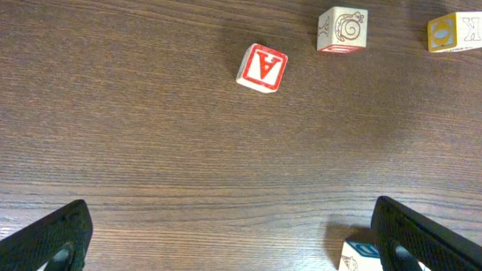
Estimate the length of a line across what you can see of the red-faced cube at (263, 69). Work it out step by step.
Real span ≈ 3.2 cm
Endpoints: (243, 62), (282, 76)
Span in the image = √((282 − 243)² + (76 − 62)²) = 41 px
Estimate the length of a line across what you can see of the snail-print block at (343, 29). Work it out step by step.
Real span ≈ 3.9 cm
Endpoints: (318, 28), (366, 31)
Span in the image = √((366 − 318)² + (31 − 28)²) = 48 px
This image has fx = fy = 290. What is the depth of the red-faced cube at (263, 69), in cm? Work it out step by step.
Distance = focal length × real span / span in the image = 290 × 3.2 / 41 = 22.6 cm
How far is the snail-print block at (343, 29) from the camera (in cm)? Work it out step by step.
Distance = focal length × real span / span in the image = 290 × 3.9 / 48 = 23.6 cm
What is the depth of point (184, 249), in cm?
24.7
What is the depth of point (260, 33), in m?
0.26
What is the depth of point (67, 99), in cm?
23.4
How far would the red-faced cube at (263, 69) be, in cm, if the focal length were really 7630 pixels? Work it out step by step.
Distance = focal length × real span / span in the image = 7630 × 3.2 / 41 = 595.5 cm
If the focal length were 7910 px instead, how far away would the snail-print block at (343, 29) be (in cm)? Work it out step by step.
Distance = focal length × real span / span in the image = 7910 × 3.9 / 48 = 642.7 cm
